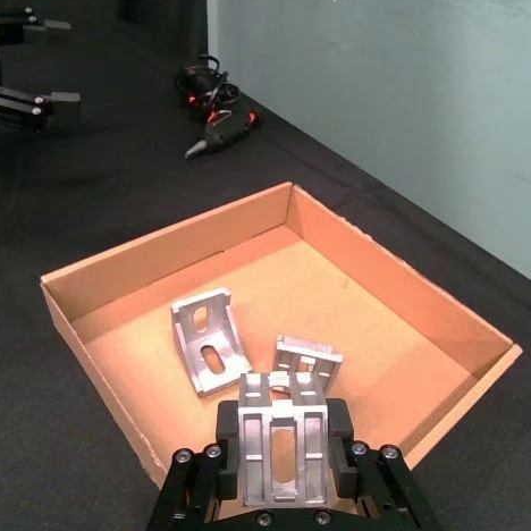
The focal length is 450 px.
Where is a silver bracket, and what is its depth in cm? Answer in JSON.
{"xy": [218, 336], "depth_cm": 27.5}
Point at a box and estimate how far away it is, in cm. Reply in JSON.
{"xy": [306, 276], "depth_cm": 34.3}
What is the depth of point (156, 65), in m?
0.61
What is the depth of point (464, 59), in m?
0.61
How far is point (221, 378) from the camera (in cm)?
25.7
